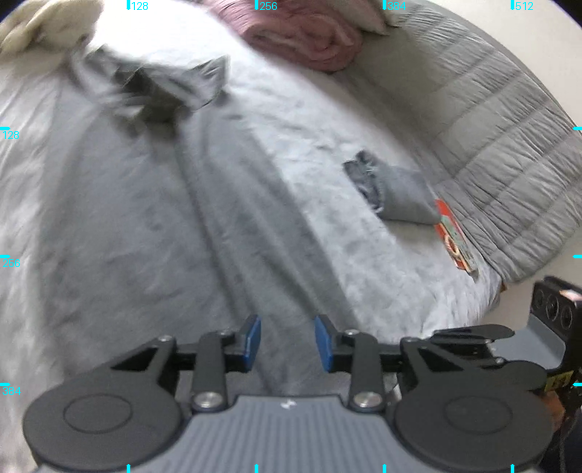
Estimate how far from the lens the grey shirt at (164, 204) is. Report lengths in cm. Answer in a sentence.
The image puts the grey shirt at (164, 204) at a depth of 21.1 cm.
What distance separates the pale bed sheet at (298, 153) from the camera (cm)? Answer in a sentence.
The pale bed sheet at (298, 153) sits 40.0 cm from the camera.
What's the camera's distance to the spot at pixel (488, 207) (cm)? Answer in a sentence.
The spot at pixel (488, 207) has a depth from the camera of 66.2 cm.
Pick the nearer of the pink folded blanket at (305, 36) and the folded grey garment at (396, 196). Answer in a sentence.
In the depth comparison of the pink folded blanket at (305, 36) and the folded grey garment at (396, 196), the closer one is the folded grey garment.
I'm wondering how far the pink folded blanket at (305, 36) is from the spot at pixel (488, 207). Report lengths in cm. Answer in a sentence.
The direct distance between the spot at pixel (488, 207) and the pink folded blanket at (305, 36) works out to 88.2 cm.
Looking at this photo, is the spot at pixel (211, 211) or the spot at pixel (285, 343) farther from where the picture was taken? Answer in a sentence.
From the camera's viewpoint, the farther of the spot at pixel (211, 211) and the spot at pixel (285, 343) is the spot at pixel (211, 211).
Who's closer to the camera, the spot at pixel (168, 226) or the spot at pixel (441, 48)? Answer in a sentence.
In this photo, of the spot at pixel (168, 226) and the spot at pixel (441, 48), the one closer to the camera is the spot at pixel (168, 226).
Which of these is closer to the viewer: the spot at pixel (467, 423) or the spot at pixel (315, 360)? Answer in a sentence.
For the spot at pixel (467, 423) versus the spot at pixel (315, 360), closer to the camera is the spot at pixel (467, 423).
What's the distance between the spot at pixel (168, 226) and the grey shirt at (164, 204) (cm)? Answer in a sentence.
The grey shirt at (164, 204) lies at a distance from the spot at pixel (168, 226) of about 2.4 cm.
